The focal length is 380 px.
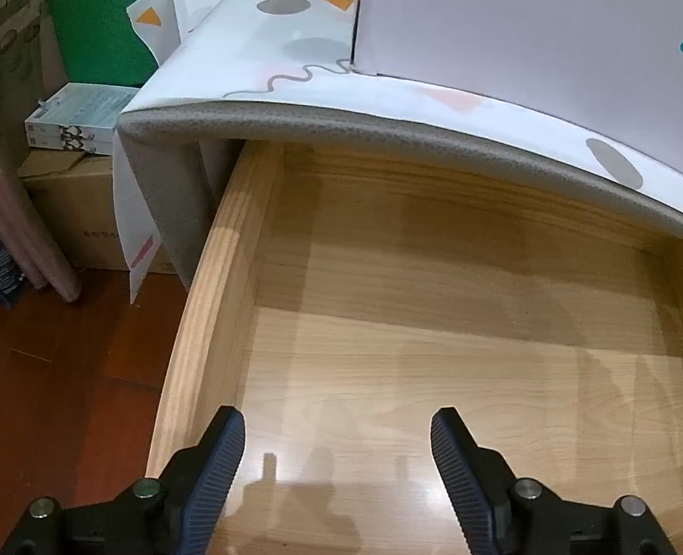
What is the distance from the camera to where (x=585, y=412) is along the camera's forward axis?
20.8 centimetres

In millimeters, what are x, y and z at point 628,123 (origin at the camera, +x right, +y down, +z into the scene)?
(133, -75, 130)

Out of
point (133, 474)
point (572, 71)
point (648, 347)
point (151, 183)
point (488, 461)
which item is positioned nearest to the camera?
point (488, 461)

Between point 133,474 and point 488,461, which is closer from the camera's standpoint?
point 488,461

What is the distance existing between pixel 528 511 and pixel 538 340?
19.9cm

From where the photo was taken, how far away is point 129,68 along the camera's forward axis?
1.478 feet

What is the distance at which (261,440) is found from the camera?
7.34 inches

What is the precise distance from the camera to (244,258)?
186 mm

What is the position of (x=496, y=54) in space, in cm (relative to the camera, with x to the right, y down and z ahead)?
(6.0, -8.8, 12.1)

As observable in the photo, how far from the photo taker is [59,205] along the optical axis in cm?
43.1

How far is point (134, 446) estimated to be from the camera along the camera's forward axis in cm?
43.8

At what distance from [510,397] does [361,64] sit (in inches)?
7.88

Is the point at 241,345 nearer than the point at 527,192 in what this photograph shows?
Yes

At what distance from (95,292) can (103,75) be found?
1.195ft

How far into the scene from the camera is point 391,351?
22.1 centimetres

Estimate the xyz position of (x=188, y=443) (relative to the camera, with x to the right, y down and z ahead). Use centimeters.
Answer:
(-5.6, 5.9, 12.1)

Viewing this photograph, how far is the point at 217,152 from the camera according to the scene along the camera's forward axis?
7.09 inches

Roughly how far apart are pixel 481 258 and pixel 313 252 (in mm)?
121

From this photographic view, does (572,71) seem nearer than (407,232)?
Yes

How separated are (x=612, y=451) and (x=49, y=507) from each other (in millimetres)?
296

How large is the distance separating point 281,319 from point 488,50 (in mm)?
179

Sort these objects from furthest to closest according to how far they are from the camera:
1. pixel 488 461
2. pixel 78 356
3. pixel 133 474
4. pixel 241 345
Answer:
pixel 78 356 > pixel 133 474 > pixel 241 345 > pixel 488 461

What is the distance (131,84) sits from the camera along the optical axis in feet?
1.549
